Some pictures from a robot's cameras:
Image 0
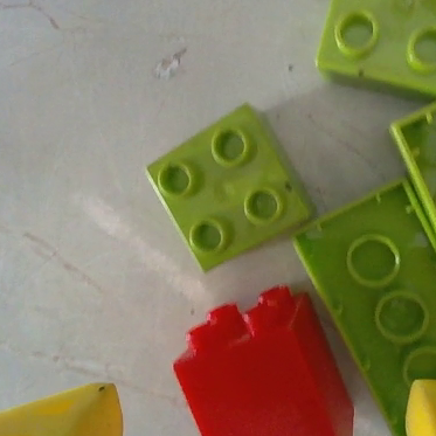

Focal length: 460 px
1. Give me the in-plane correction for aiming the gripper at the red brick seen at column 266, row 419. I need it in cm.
0.1 cm to the right / 1.4 cm down
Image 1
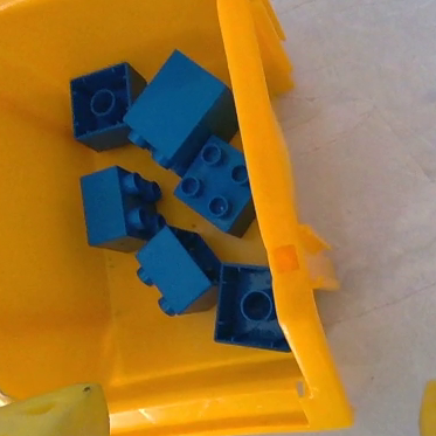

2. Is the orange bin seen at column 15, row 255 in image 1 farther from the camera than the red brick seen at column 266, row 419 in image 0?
yep
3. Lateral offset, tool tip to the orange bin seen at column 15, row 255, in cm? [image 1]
9.5 cm to the left
